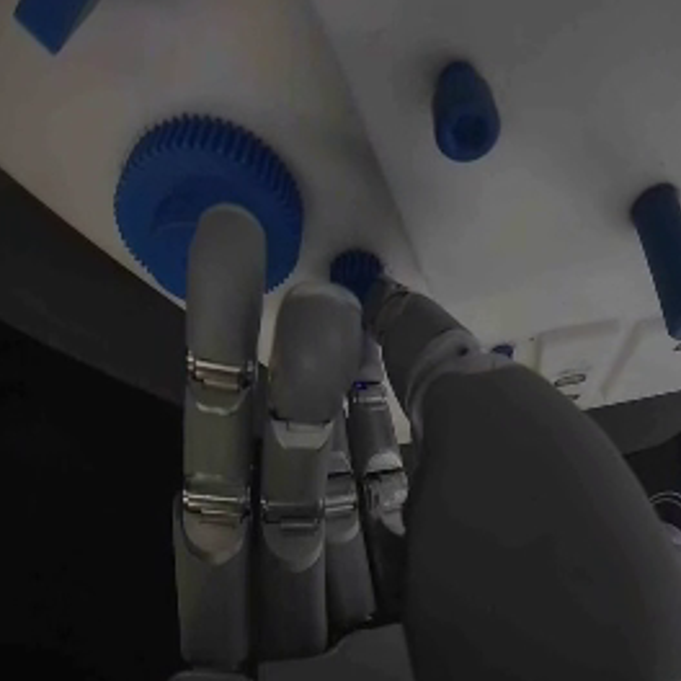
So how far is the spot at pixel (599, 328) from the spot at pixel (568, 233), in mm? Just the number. 98
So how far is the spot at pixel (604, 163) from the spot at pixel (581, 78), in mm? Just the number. 25
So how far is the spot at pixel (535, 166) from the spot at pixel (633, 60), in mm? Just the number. 35
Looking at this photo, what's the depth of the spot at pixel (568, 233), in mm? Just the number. 97
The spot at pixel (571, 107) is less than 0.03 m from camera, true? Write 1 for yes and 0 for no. 0
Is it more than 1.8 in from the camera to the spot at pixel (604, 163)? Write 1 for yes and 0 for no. 1
